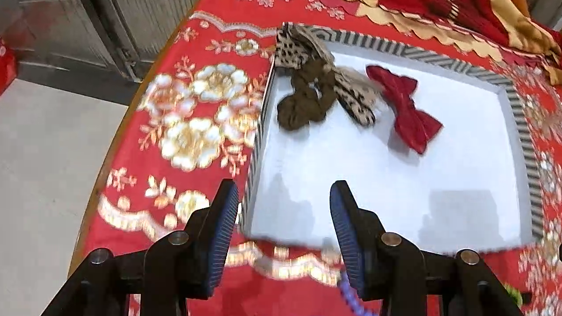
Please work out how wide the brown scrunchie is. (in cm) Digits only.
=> 4.1
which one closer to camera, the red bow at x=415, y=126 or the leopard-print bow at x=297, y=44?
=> red bow
